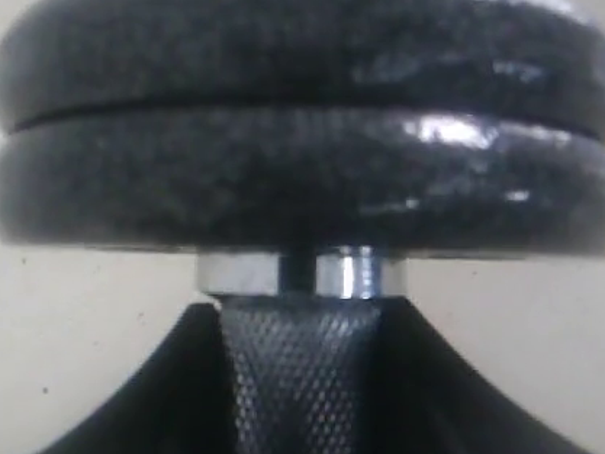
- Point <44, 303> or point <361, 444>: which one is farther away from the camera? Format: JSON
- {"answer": "point <44, 303>"}
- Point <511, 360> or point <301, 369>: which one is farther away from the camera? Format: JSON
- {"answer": "point <511, 360>"}
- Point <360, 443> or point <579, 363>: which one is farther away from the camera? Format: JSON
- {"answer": "point <579, 363>"}
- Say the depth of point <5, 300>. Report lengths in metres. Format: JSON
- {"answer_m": 0.221}
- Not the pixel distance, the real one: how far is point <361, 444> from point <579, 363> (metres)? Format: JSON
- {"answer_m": 0.113}
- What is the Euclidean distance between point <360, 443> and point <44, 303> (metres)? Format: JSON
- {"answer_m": 0.148}
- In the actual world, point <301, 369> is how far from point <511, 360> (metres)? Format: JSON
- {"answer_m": 0.116}
